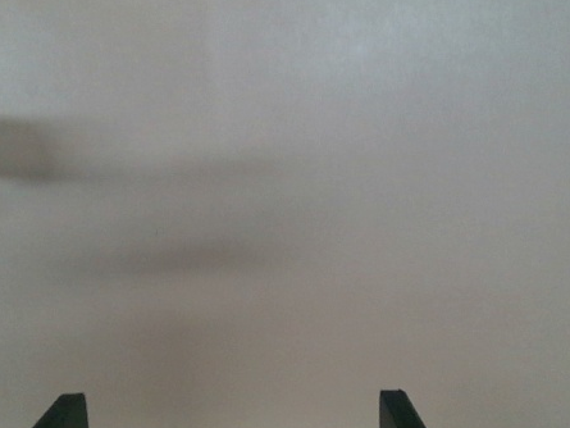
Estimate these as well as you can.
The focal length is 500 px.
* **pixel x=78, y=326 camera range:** 651 millimetres
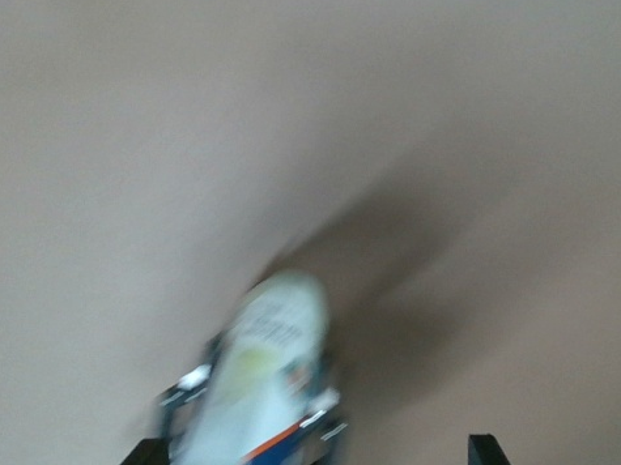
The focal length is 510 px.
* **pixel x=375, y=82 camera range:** 350 millimetres
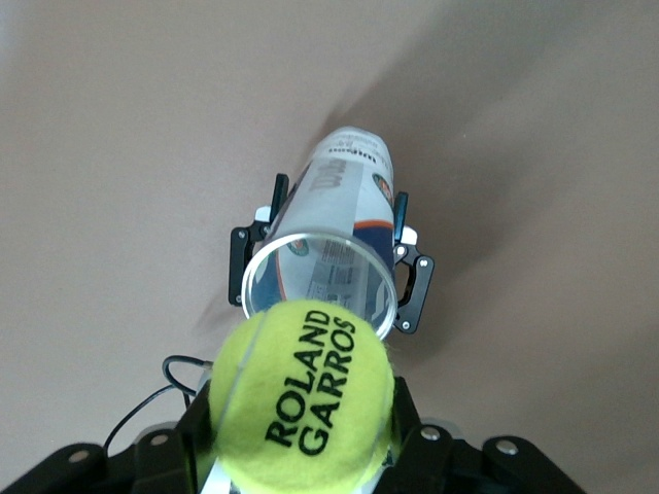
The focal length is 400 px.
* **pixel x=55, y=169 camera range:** 404 millimetres
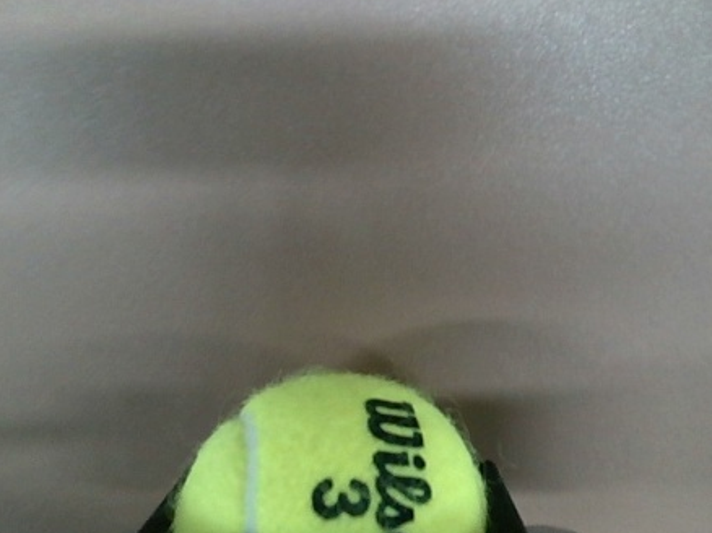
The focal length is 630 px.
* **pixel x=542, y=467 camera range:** 161 millimetres
